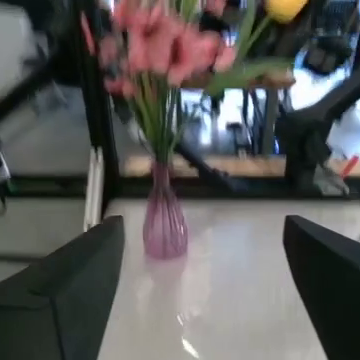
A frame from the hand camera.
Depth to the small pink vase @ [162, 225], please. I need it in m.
0.461 m.
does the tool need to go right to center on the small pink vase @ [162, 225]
No.
